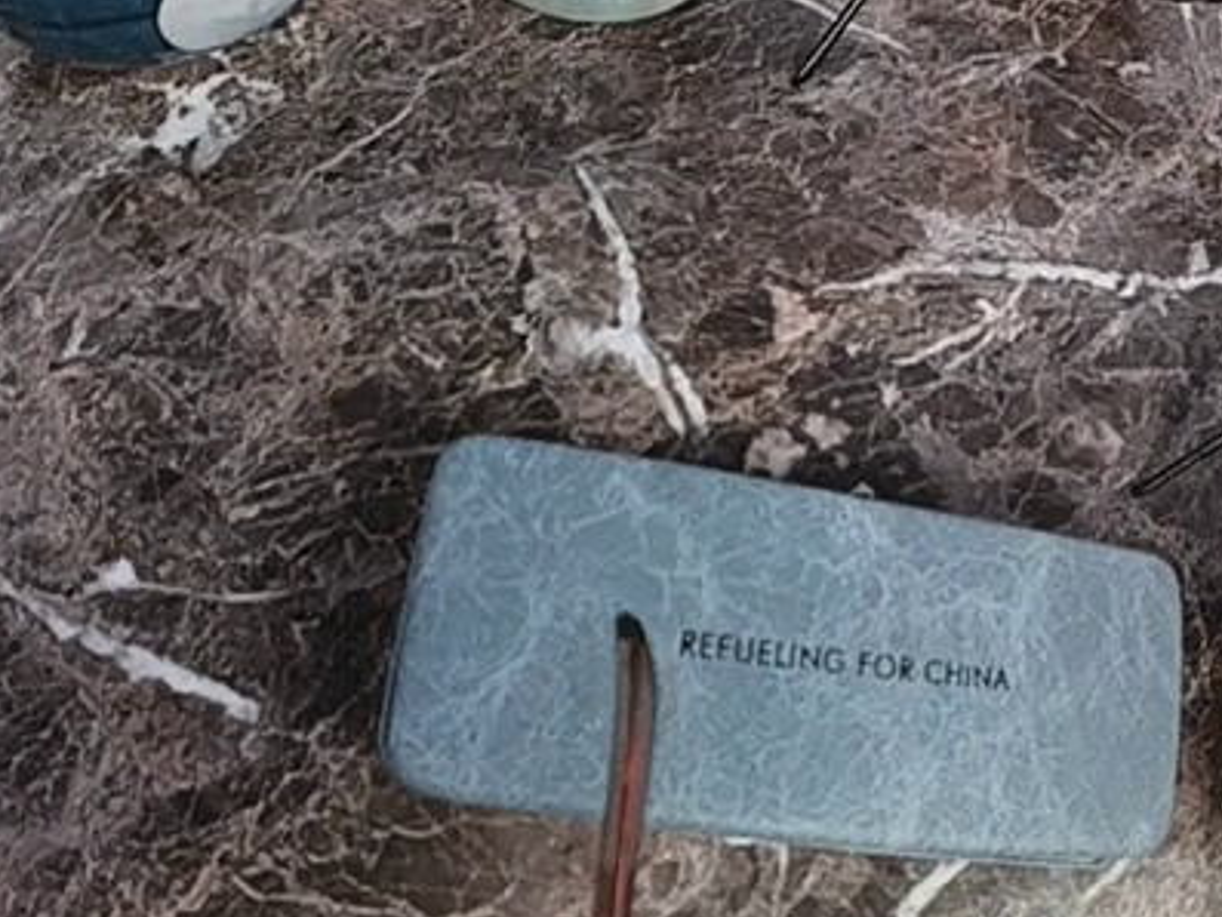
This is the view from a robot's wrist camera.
The breadth of the grey-blue case located at <888, 675> is about sixty-five millimetres.
The distance from the camera to the grey-blue case located at <888, 675> is one hundred eighty-eight millimetres.
